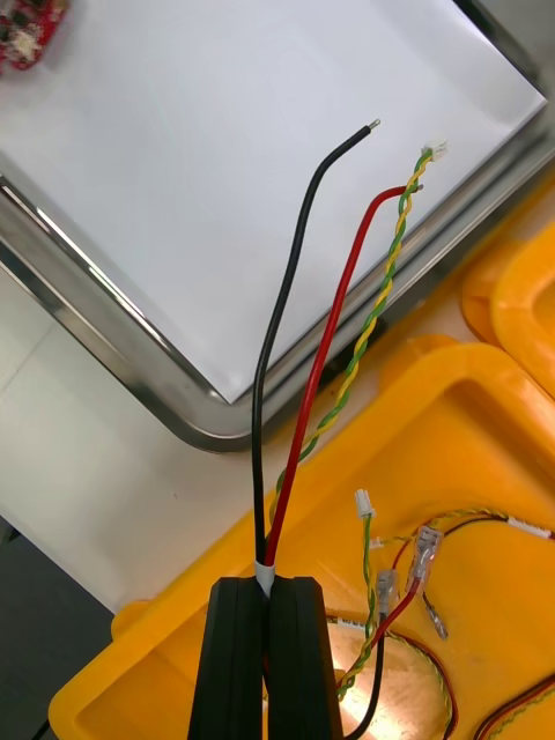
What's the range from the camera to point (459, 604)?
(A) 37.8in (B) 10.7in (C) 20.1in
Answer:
B
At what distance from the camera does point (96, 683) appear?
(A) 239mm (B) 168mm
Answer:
A
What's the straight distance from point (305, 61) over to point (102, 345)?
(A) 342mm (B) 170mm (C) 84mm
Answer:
B
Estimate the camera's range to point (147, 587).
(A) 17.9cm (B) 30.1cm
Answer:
B
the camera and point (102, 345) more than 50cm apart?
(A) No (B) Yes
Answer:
A
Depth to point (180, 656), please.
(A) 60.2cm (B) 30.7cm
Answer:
B
